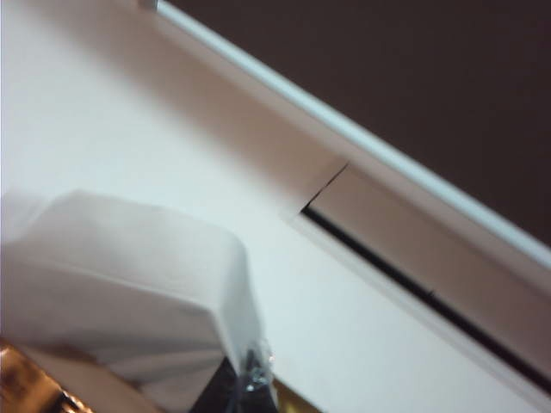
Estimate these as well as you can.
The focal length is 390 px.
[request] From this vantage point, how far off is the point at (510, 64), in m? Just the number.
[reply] 0.296
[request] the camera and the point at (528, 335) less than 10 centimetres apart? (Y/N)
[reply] N
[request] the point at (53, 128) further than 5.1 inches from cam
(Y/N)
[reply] Y
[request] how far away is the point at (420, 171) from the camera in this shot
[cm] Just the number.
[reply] 40.8
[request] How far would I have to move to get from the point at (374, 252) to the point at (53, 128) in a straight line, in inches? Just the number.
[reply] 10.5
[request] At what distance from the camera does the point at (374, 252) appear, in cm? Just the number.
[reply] 31.7
